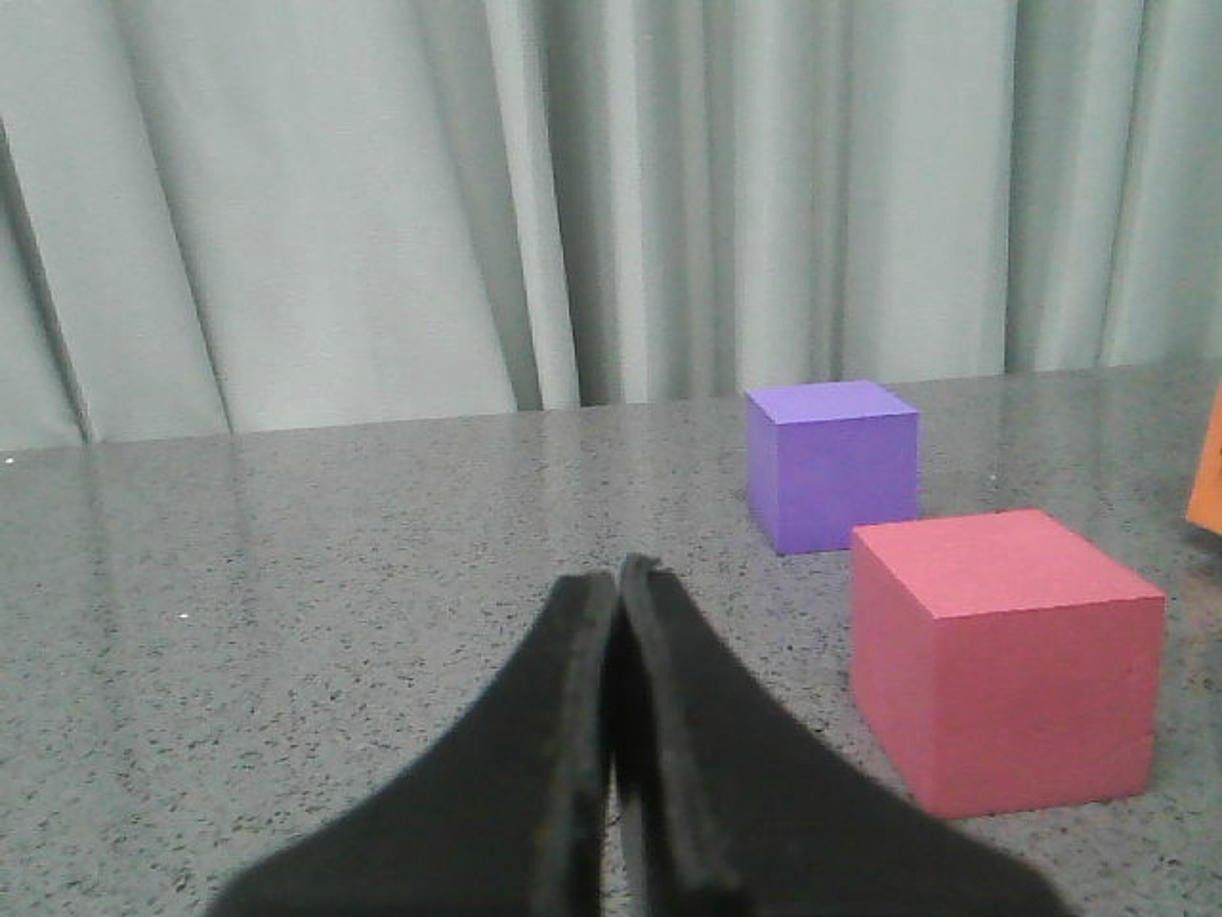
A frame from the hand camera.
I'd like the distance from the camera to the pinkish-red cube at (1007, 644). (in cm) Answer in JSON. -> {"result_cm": 23.5}
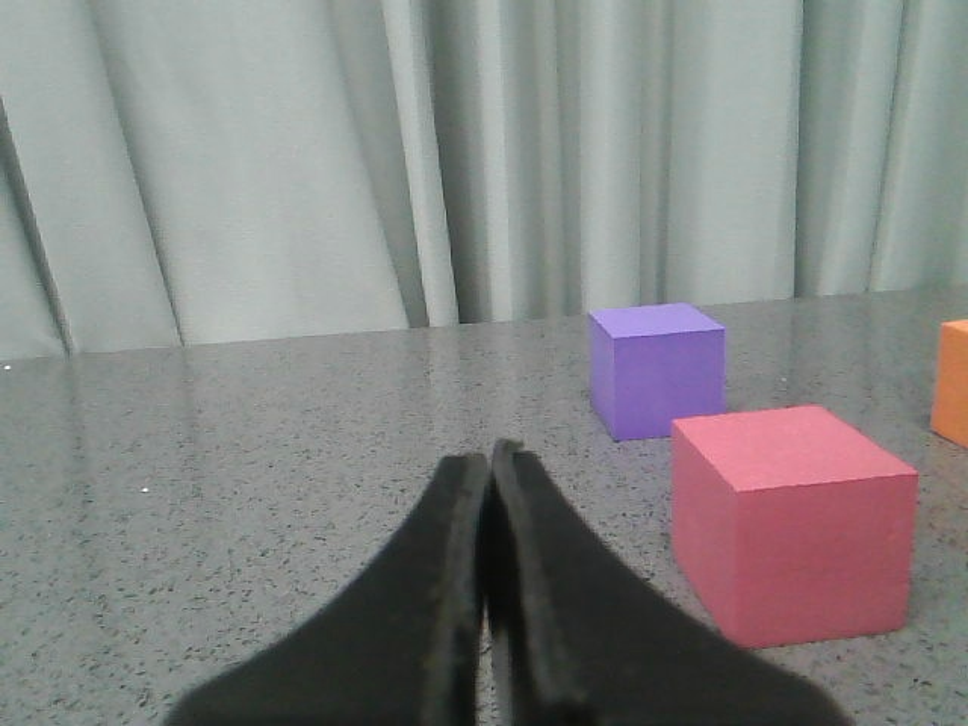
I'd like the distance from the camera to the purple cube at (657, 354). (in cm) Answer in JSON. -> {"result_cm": 39.5}
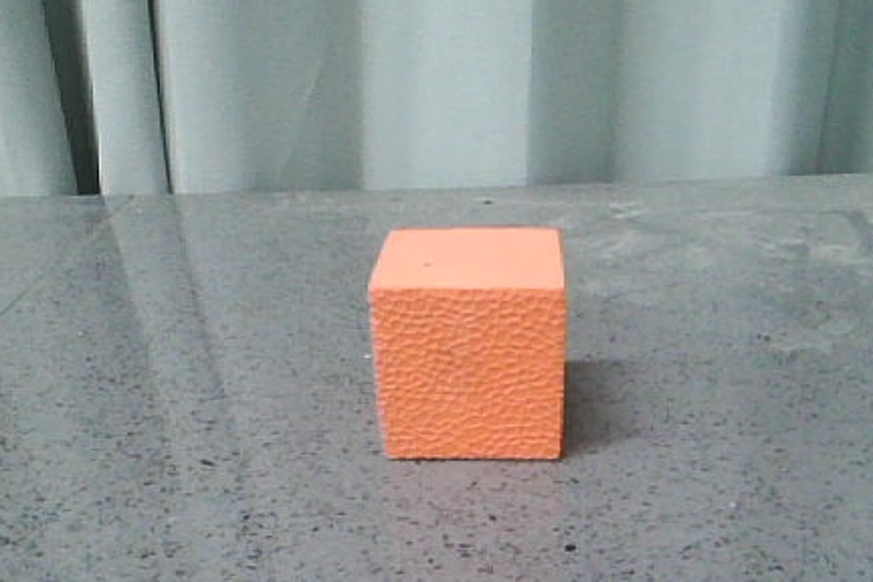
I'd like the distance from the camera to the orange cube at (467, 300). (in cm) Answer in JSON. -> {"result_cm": 29.9}
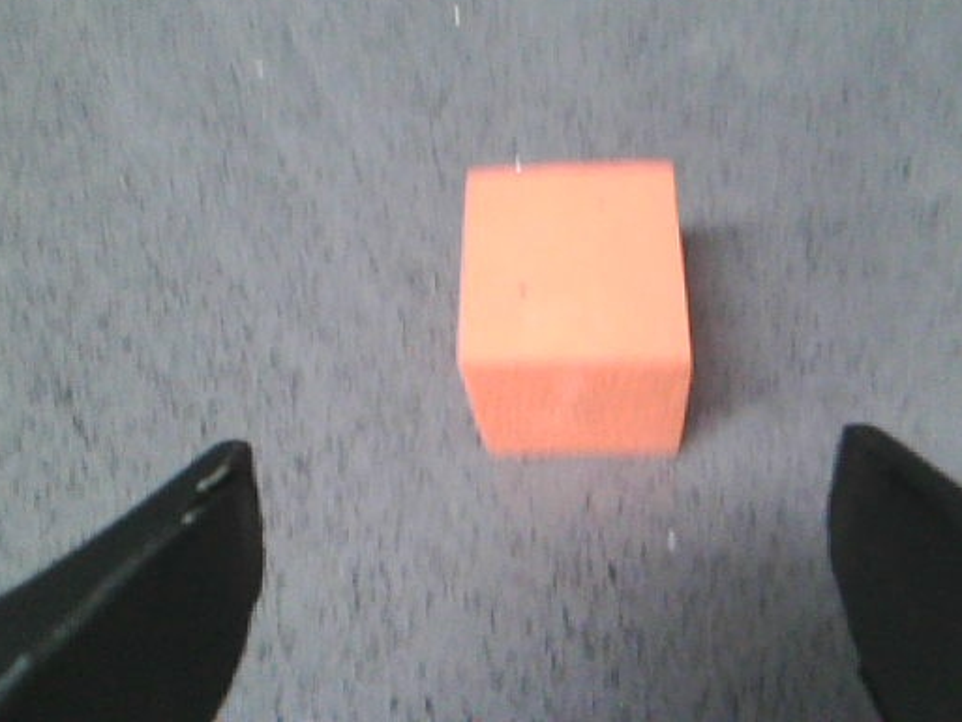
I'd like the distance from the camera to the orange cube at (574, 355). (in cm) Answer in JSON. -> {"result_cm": 23.4}
